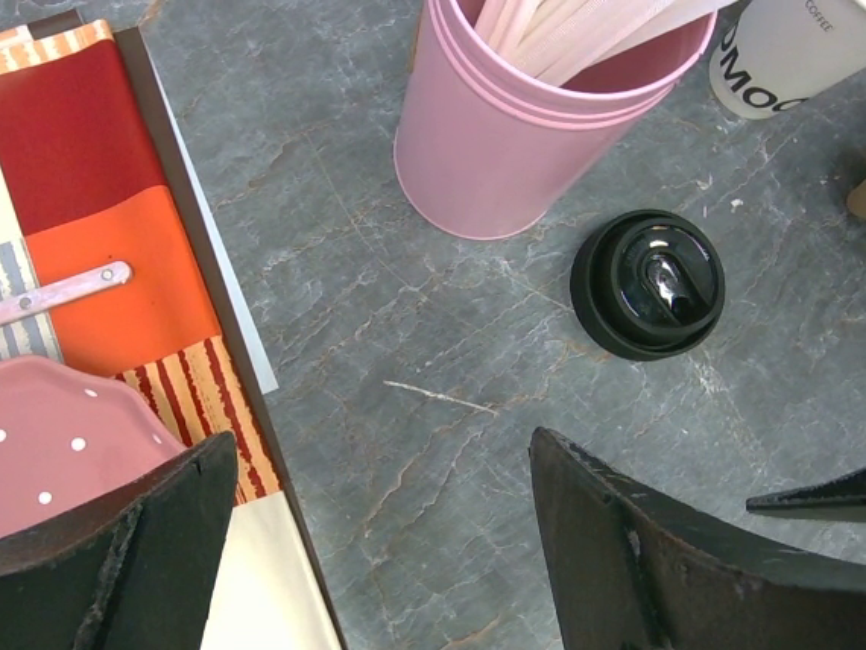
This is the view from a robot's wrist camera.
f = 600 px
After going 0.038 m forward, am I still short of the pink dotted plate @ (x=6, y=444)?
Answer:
yes
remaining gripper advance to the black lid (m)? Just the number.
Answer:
0.175
